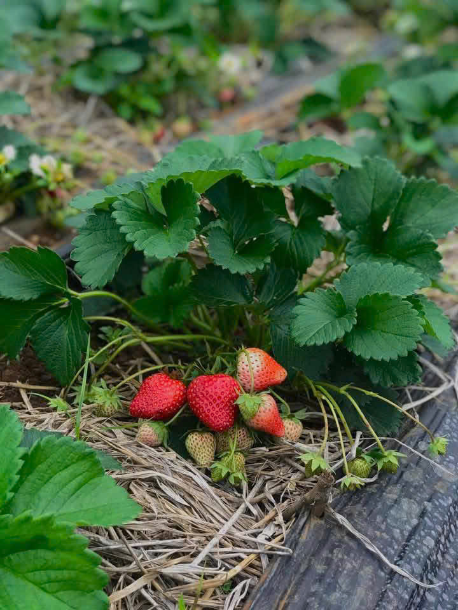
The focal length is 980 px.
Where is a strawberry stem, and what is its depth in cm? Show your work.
Position in the image: (397, 408)
Endpoints: (352, 386), (434, 438)
Apparent span = sqrt((434 - 352)**2 + (438 - 386)**2) = 97 px
Real span ~ 6.1 cm
Distance = focal length * real span / apparent span = 980 * 6.1 / 97 = 61.6 cm
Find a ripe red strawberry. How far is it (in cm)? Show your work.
Position in the image: (214, 400)
Endpoints: (206, 375), (224, 429)
Apparent span = sqrt((224 - 206)**2 + (429 - 375)**2) = 57 px
Real span ~ 3.5 cm
Distance = focal length * real span / apparent span = 980 * 3.5 / 57 = 60.2 cm
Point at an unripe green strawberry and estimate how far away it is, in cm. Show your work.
Position in the image: (230, 438)
Endpoints: (216, 442), (252, 436)
Apparent span = sqrt((252 - 216)**2 + (442 - 436)**2) = 36 px
Real span ~ 2.3 cm
Distance = focal length * real span / apparent span = 980 * 2.3 / 36 = 62.6 cm
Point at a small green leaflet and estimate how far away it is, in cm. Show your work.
Position in the image: (69, 485)
Endpoints: (22, 467), (138, 513)
Apparent span = sqrt((138 - 22)**2 + (513 - 467)**2) = 125 px
Real span ~ 6.9 cm
Distance = focal length * real span / apparent span = 980 * 6.9 / 125 = 54.1 cm
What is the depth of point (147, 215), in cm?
60.5
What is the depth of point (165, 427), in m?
0.615
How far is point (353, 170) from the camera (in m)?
0.674
